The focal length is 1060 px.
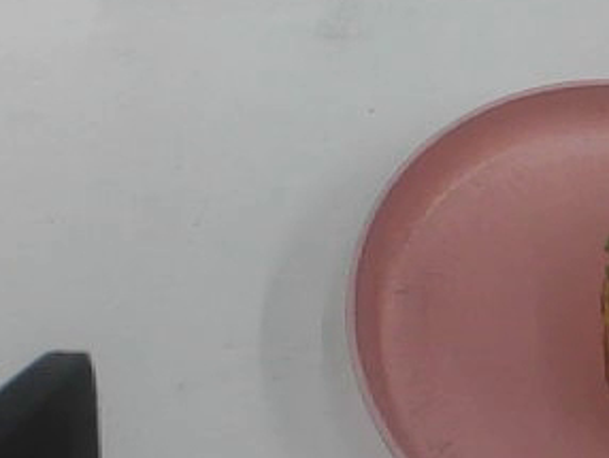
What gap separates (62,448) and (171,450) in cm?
28.5

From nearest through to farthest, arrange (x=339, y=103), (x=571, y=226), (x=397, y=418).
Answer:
(x=397, y=418) < (x=571, y=226) < (x=339, y=103)

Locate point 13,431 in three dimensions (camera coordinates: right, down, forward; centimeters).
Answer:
(-2.5, 1.8, 9.9)

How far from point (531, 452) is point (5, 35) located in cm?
31.8

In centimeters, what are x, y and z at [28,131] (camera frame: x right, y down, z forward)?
(-12.2, -4.4, 48.3)

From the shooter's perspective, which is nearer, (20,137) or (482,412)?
(482,412)

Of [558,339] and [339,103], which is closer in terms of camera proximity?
[558,339]

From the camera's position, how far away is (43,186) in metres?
0.46

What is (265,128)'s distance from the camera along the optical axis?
18.54 inches

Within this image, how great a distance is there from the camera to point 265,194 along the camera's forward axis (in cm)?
44.9

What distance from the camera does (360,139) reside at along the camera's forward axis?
0.46 meters

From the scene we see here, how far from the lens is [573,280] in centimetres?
40.3

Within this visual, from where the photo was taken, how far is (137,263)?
0.43 m

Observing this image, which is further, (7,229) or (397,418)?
(7,229)

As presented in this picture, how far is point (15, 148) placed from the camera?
0.48 metres

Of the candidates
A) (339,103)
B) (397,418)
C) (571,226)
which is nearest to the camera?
(397,418)

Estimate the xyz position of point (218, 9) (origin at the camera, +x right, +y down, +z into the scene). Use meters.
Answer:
(-0.042, -0.107, 0.519)

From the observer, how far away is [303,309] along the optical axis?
0.41 m

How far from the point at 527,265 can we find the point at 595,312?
0.03m

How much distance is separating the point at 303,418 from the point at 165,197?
120 mm

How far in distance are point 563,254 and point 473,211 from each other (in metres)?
0.04

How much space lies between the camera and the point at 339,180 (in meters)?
0.45
